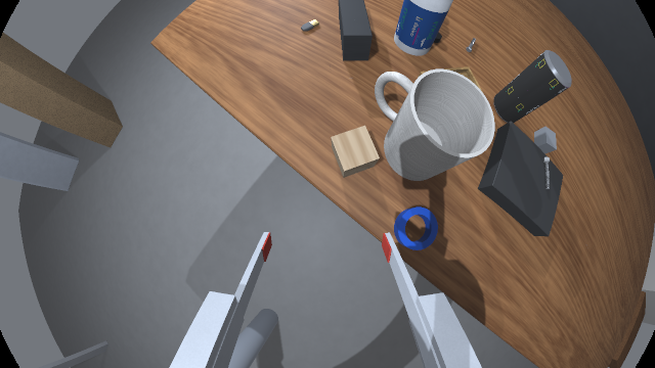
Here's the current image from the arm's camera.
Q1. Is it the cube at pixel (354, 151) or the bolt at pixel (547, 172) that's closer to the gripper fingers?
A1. the cube

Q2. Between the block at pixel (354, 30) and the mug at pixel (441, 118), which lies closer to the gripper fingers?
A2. the mug

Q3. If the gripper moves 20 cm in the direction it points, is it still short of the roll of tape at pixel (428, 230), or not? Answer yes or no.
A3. no

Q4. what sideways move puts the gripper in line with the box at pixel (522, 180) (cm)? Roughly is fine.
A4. right by 25 cm

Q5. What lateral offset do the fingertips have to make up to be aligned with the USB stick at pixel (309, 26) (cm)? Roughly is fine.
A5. left by 3 cm

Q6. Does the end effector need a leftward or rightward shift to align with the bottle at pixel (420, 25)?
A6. right

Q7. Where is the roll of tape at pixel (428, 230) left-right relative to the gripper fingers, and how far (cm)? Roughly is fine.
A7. right by 12 cm

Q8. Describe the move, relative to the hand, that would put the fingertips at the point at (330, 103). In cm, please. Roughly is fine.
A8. right by 0 cm; up by 10 cm; forward by 16 cm

